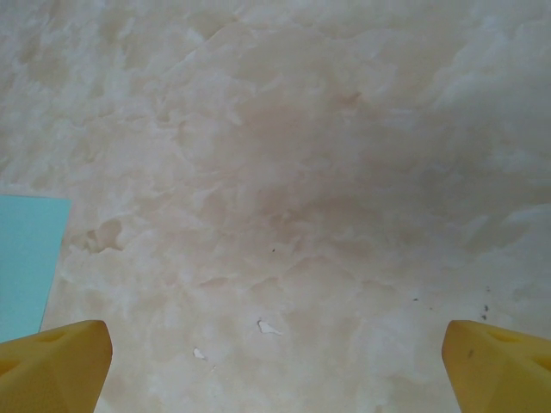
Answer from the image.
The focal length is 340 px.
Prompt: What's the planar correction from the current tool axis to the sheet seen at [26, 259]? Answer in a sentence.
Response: It's 232 mm to the left and 105 mm down in the gripper's frame.

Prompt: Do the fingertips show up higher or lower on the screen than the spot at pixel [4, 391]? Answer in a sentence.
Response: The fingertips are higher in the frame.

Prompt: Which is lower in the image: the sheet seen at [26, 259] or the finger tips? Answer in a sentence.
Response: The finger tips are lower in the image.

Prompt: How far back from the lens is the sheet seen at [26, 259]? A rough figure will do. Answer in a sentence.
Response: It's about 312 mm away.

